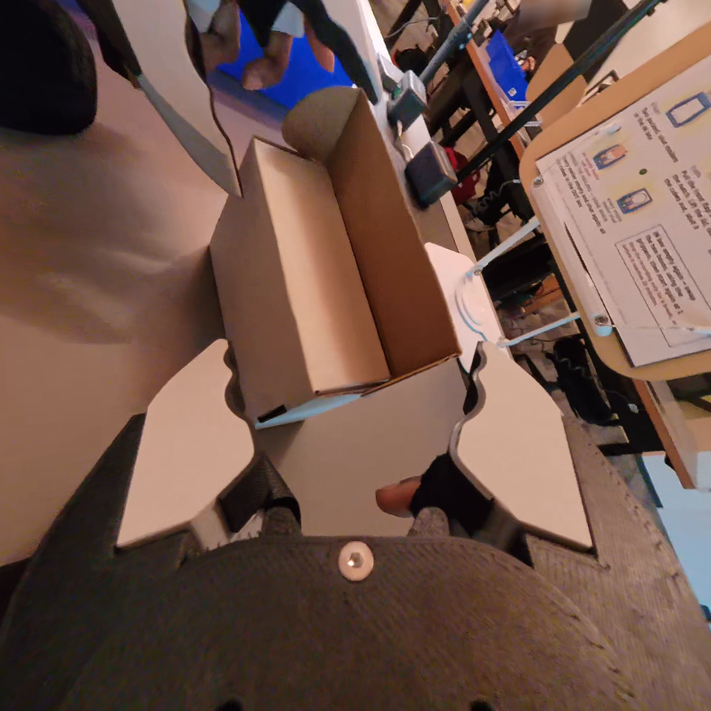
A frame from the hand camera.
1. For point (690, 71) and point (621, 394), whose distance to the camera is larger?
point (621, 394)
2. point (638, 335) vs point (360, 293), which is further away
point (638, 335)
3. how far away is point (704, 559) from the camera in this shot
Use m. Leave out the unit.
3.072
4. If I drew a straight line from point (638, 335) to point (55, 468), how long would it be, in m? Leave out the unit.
0.495
